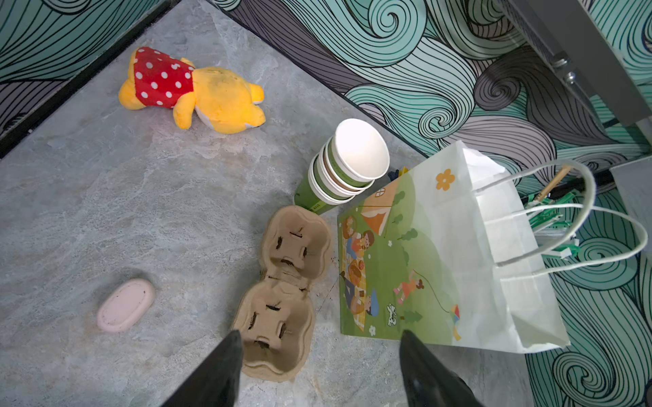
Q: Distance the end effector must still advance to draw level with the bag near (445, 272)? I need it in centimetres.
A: 13.9 centimeters
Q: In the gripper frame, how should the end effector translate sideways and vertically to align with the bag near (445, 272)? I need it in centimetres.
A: right: 14.3 centimeters, then down: 8.8 centimeters
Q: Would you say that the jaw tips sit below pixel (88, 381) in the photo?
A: no
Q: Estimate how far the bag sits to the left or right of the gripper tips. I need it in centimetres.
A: right: 14.3 centimeters
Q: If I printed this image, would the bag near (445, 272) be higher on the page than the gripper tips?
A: yes
